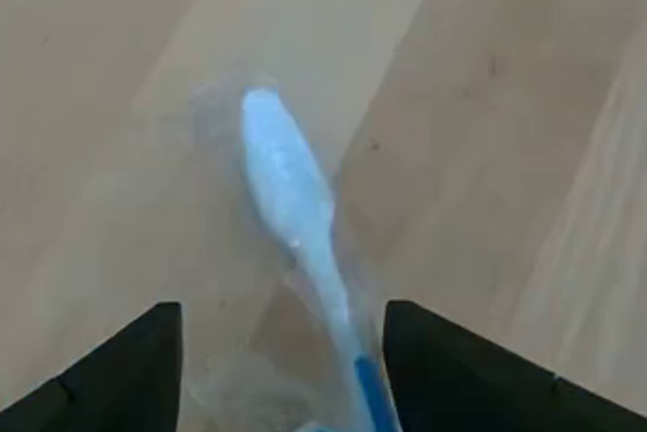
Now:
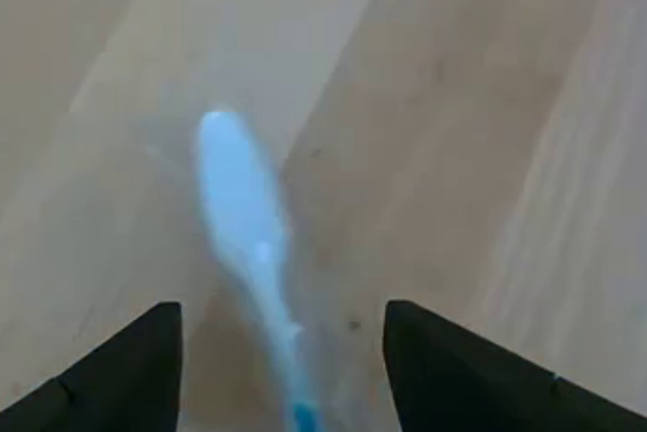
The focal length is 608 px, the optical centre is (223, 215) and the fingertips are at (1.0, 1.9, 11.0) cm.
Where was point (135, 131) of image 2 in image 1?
[193, 123]
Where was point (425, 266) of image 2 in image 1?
[478, 254]
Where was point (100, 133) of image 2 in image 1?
[159, 125]
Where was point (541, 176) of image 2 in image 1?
[593, 171]
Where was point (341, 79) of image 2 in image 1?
[396, 76]
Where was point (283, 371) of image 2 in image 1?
[341, 335]
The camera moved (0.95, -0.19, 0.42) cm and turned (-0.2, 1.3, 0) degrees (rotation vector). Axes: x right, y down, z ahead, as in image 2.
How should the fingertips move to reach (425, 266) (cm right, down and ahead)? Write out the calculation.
In image 1: (478, 254)
Lens distortion: small
Corrected for the turn = (478, 254) rotated by (0.2, -1.3, 0) degrees = (462, 252)
Parallax in x = 462 - 425 = 37 px
Pixels from centre = 462 - 223 = 239 px
Depth = (focal length * move right - pixels from centre * move ahead) / parallax = (608 * 0.95 - 239 * 0.42) / 37 = (577.6 - 100.38) / 37 = 477.22 / 37 = 12.9 cm
Right of the camera = (x - centre x) * depth / focal length = (425 - 223) * 12.9 / 608 = 4.3 cm
Down from the camera = (y - centre y) * depth / focal length = (266 - 215) * 12.9 / 608 = 1.1 cm
Offset = (right, down, depth) - fingertips = (4.3, 1.1, 12.9) - (1.0, 1.9, 11.0) = (3.3, -0.8, 1.9) cm
Would the fingertips close on that exact spot? no
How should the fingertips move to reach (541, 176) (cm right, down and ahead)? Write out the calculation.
In image 1: (593, 171)
Lens distortion: small
Corrected for the turn = (593, 171) rotated by (0.2, -1.3, 0) degrees = (574, 169)
Parallax in x = 574 - 541 = 33 px
Pixels from centre = 574 - 223 = 351 px
Depth = (focal length * move right - pixels from centre * move ahead) / parallax = (608 * 0.95 - 351 * 0.42) / 33 = (577.6 - 147.42) / 33 = 430.18 / 33 = 13.0 cm
Right of the camera = (x - centre x) * depth / focal length = (541 - 223) * 13.0 / 608 = 6.8 cm
Down from the camera = (y - centre y) * depth / focal length = (176 - 215) * 13.0 / 608 = -0.8 cm
Offset = (right, down, depth) - fingertips = (6.8, -0.8, 13.0) - (1.0, 1.9, 11.0) = (5.8, -2.7, 2.0) cm
Would the fingertips close on that exact spot? no
